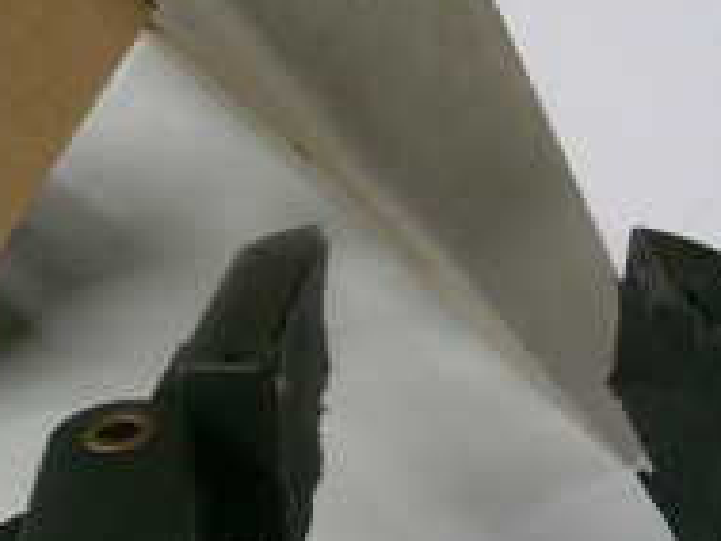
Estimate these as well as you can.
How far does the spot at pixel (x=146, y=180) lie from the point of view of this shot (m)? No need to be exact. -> approximately 0.28 metres
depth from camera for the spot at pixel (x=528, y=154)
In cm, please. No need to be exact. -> approximately 9 centimetres
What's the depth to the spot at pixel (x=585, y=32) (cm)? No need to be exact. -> approximately 30 centimetres
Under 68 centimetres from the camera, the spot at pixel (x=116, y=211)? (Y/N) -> Y
